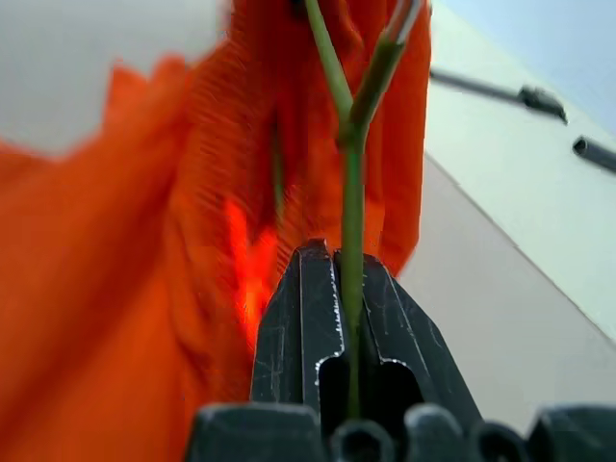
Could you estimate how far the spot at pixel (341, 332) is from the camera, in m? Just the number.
0.063
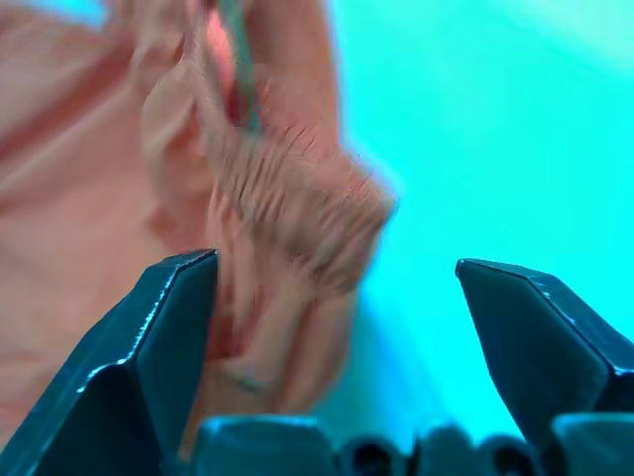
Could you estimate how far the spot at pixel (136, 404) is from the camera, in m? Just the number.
0.061
